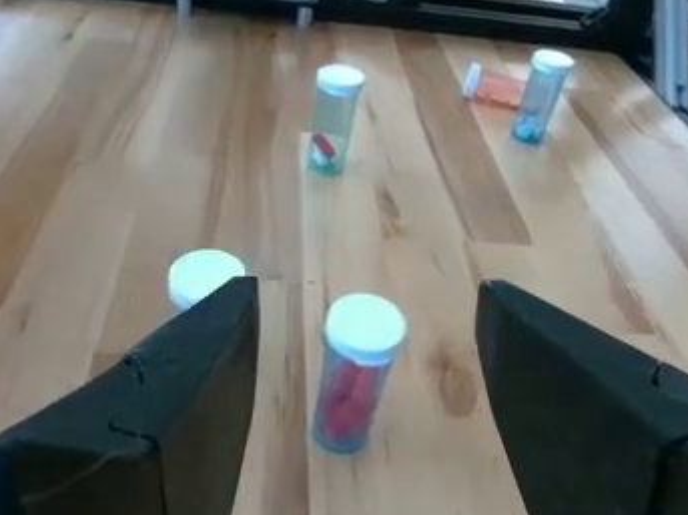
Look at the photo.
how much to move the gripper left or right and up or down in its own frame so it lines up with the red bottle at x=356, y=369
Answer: 0.1 centimeters right, then 7.1 centimeters down
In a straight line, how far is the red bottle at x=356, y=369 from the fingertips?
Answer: 11.2 centimeters
